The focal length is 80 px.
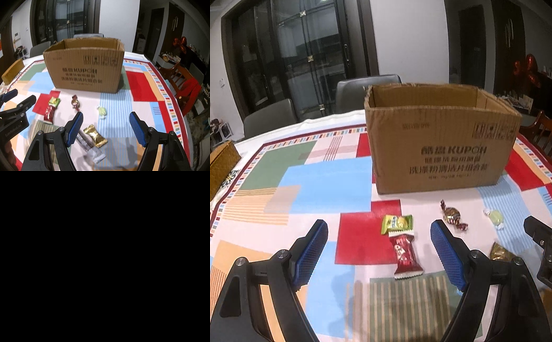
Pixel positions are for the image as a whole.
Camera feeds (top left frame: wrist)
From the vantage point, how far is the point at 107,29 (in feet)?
3.281

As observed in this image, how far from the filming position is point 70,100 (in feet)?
0.784

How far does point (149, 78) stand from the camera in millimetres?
351

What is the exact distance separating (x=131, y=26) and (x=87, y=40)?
1.148 m

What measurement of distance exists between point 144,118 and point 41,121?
1.031ft

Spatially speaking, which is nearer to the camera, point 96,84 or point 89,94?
point 96,84

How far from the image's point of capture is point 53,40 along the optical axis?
1.202 metres

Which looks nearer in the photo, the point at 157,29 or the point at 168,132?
the point at 168,132

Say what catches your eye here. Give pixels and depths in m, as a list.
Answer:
- pale green candy [101, 111]: 0.215 m
- silver stick pack [90, 147]: 0.141 m
- gold packet [95, 135]: 0.167 m

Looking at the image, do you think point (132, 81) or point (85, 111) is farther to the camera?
point (132, 81)

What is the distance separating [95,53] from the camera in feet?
0.550

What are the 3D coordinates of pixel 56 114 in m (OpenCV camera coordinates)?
(-0.147, 0.071, 0.200)

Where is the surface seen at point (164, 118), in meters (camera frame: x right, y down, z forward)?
(0.196, 0.092, 0.208)

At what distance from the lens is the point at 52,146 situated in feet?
0.440

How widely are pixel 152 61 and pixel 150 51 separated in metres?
0.479

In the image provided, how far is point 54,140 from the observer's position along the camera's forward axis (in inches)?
2.14

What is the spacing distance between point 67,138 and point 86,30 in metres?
1.510

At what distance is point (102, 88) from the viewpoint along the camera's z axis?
25.3cm
